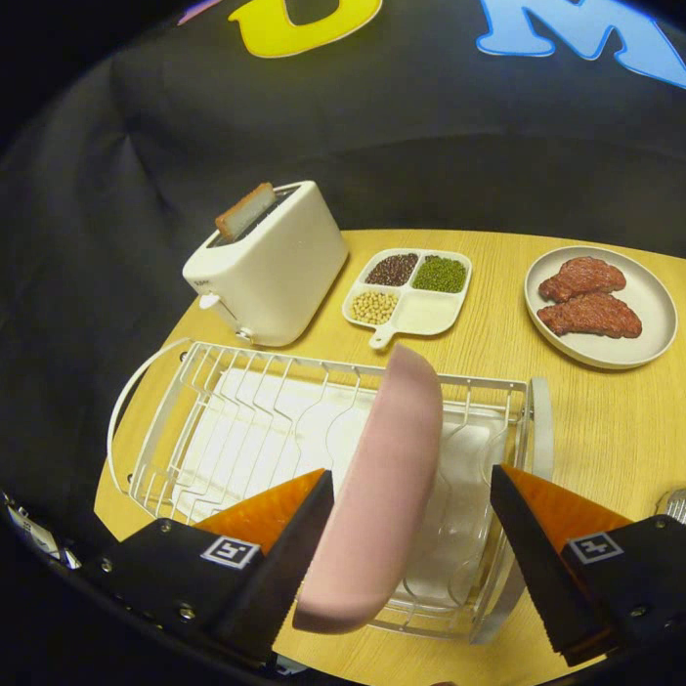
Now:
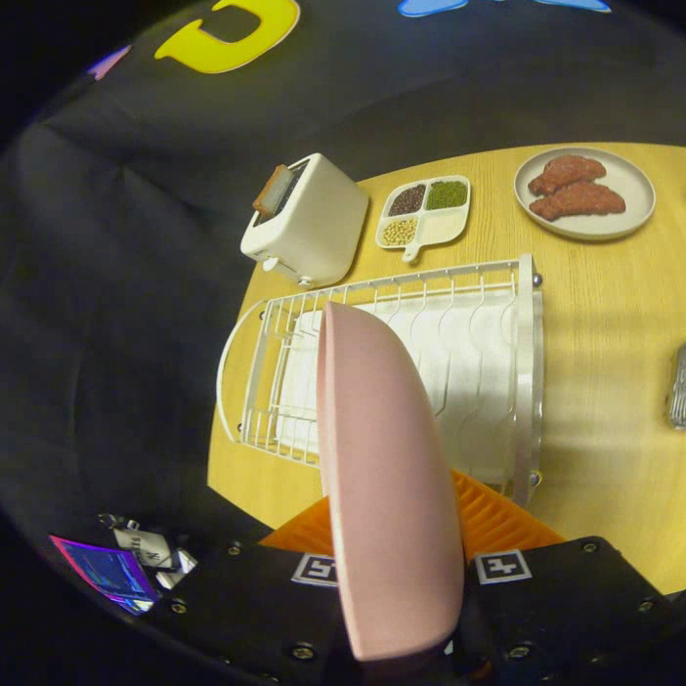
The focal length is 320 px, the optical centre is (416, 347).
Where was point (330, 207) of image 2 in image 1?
[300, 252]
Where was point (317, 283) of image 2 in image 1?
[257, 340]
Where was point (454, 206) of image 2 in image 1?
[447, 292]
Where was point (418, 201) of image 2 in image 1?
[405, 274]
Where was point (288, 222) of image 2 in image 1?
[246, 255]
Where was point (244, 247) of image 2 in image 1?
[187, 270]
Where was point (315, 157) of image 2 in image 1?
[306, 185]
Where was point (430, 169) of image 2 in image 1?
[429, 238]
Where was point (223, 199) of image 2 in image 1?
[194, 204]
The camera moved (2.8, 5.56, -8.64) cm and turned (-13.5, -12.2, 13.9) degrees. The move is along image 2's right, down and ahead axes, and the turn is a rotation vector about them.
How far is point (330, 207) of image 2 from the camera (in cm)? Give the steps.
Same point in image 1: (300, 252)
Lens distortion: too large to triangulate
Depth ≈ 44.2 cm
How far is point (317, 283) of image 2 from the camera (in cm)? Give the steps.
Same point in image 1: (257, 340)
Lens distortion: too large to triangulate
Depth ≈ 50.3 cm
